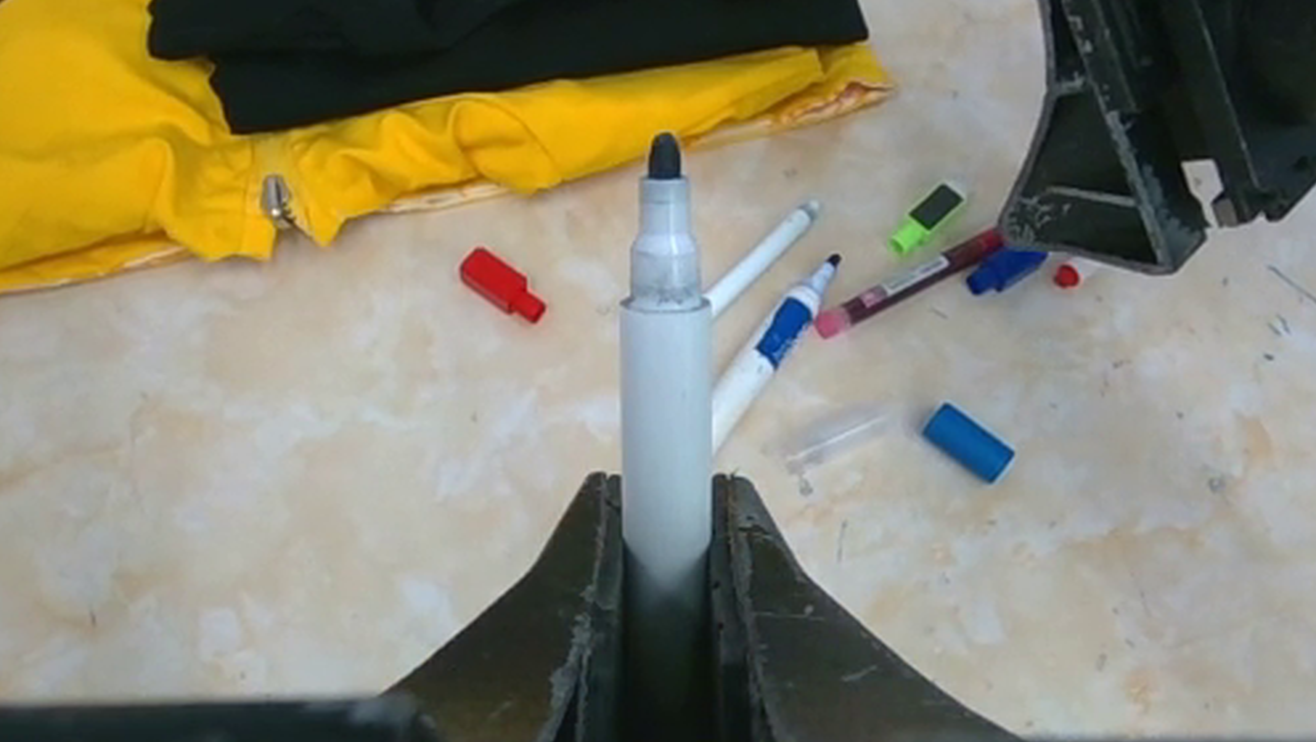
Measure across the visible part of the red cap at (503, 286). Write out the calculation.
Physical span ≈ 3.4 cm
Edge pixels: (467, 260), (542, 314)
Span in the image = sqrt((542 - 467)^2 + (314 - 260)^2) = 92 px
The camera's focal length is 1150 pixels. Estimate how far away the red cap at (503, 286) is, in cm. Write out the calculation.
Depth = focal length * physical span / span in the image = 1150 * 3.4 / 92 = 42.5 cm
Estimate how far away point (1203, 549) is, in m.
0.407
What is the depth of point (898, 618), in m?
0.386
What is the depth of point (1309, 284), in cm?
46.3
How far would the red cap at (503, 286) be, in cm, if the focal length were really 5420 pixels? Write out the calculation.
Depth = focal length * physical span / span in the image = 5420 * 3.4 / 92 = 200.3 cm
